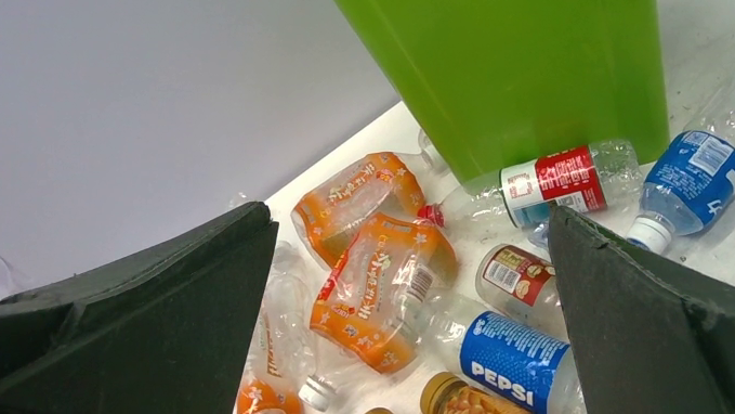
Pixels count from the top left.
If the robot shifts sideways to the camera's left, does it go away from or toward the red label located at <516, 272>? -> Away from
If someone wants the gripper to back off from the blue-labelled bottle located at <698, 175>, which way, left or right, should they move it in the camera's view? -> Left
If y increases upward from the bottom of the image, is the y of the blue-labelled bottle located at <698, 175> minus the y of the red label located at <516, 272> negative or positive? -> Positive
Which way, right or left, should the red label located at <516, 272> be pushed, as seen from the camera, to bring it to the middle of the picture? -> Left
